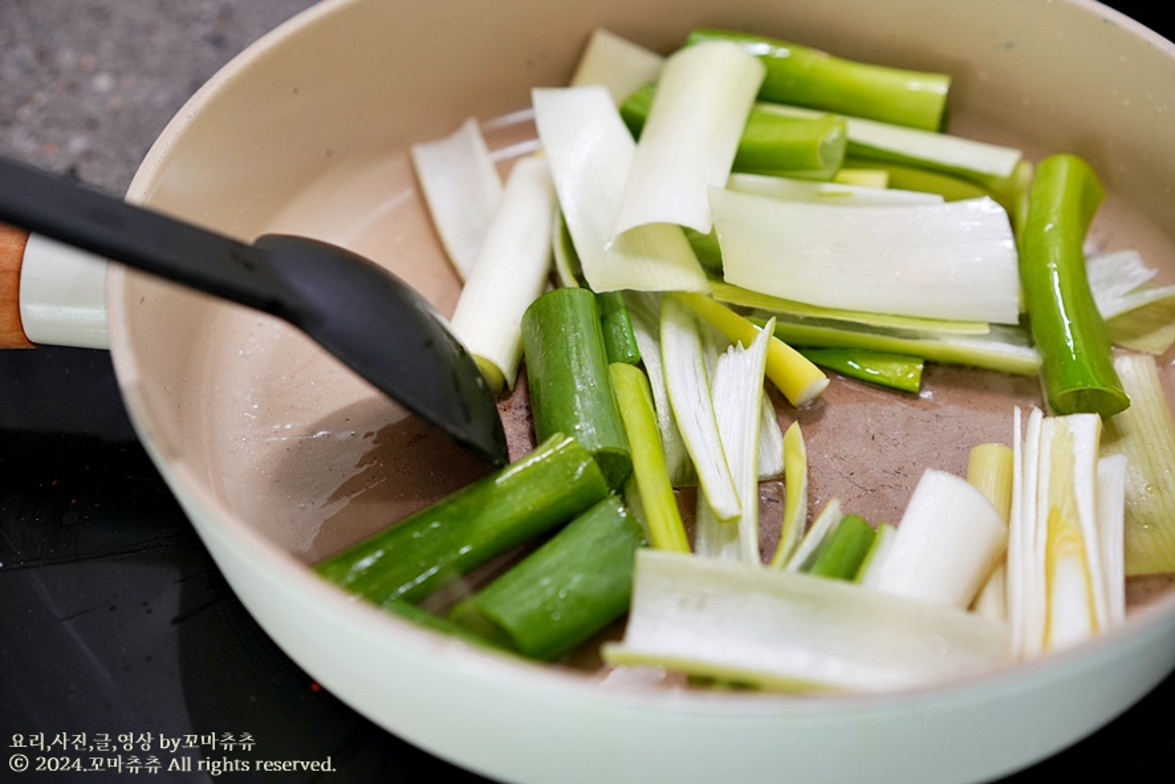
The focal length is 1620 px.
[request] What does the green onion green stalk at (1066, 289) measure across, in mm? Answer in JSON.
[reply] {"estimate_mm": 15}
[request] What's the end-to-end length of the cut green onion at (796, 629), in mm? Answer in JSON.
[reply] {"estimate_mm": 68}
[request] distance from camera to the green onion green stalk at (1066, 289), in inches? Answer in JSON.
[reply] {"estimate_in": 14.5}
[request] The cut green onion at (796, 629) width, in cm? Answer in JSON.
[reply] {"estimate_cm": 2.0}
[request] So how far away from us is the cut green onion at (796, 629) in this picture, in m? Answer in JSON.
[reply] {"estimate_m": 0.291}
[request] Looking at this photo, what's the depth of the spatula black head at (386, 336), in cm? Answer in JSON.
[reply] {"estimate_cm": 32.0}
